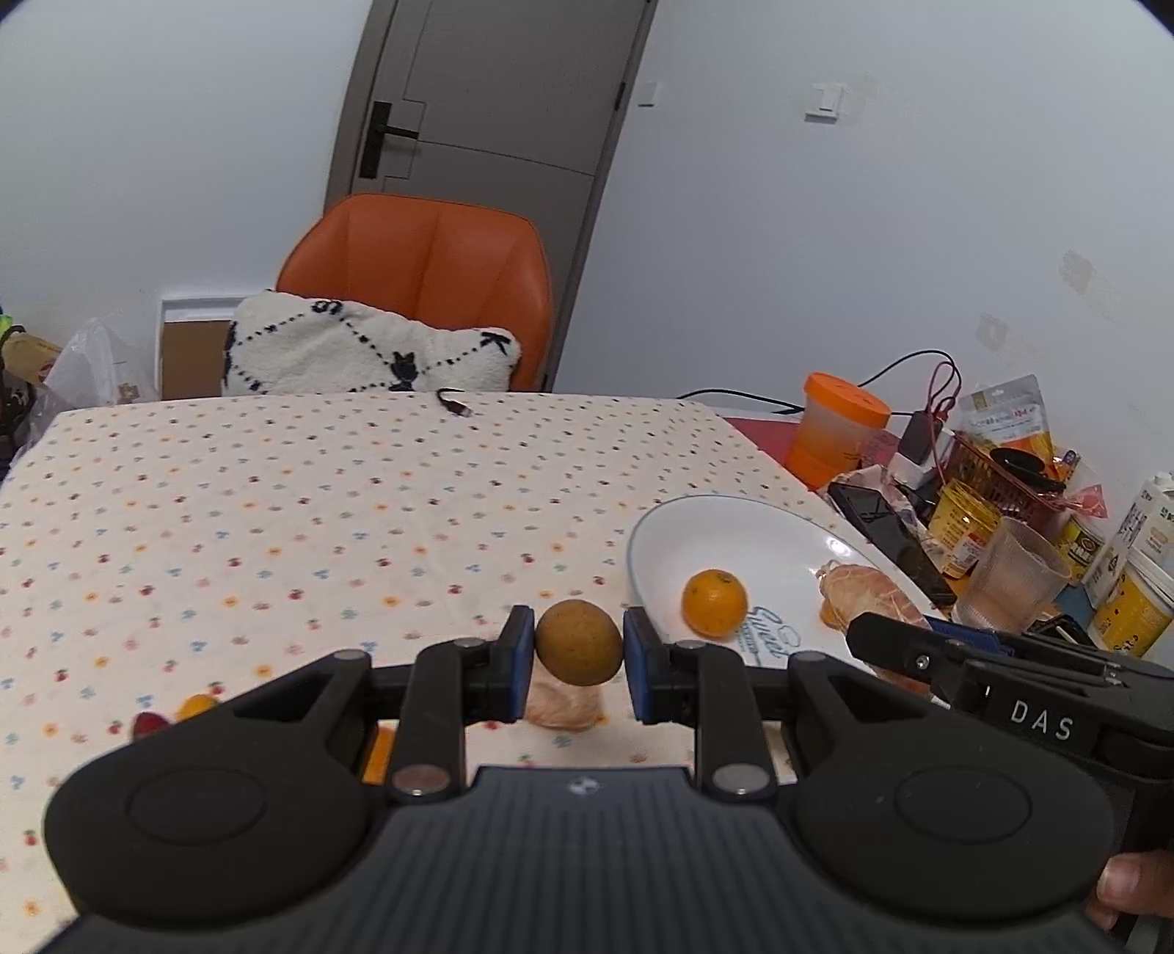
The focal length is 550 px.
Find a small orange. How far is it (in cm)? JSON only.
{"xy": [714, 604], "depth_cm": 29.1}
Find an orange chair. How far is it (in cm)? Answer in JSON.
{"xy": [419, 279], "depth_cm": 87.5}
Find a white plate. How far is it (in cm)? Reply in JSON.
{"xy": [734, 529], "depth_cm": 37.8}
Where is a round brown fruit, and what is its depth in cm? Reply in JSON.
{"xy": [578, 641], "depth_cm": 14.2}
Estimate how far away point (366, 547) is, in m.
0.305
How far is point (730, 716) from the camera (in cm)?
7.7
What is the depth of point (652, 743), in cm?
23.9
